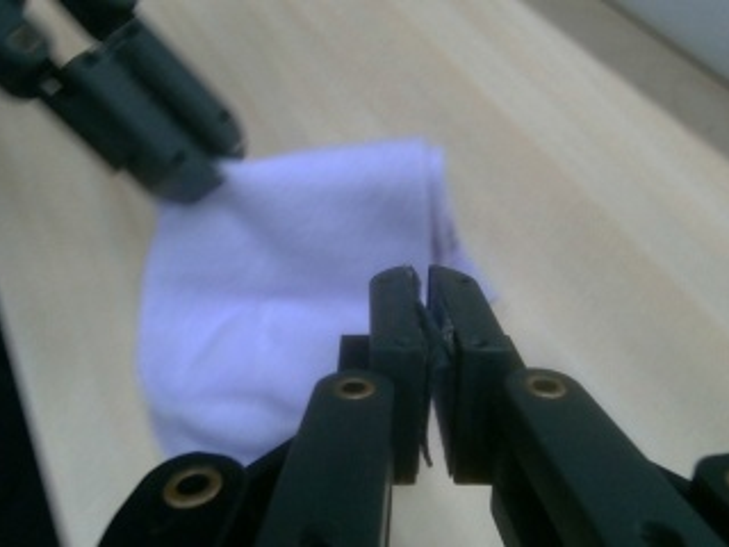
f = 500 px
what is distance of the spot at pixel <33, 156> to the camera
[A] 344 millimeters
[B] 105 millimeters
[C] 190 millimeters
[C] 190 millimeters
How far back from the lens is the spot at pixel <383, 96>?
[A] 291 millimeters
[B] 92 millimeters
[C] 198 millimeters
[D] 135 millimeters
[C] 198 millimeters
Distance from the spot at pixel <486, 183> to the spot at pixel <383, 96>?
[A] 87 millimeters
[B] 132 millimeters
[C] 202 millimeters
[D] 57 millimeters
[D] 57 millimeters
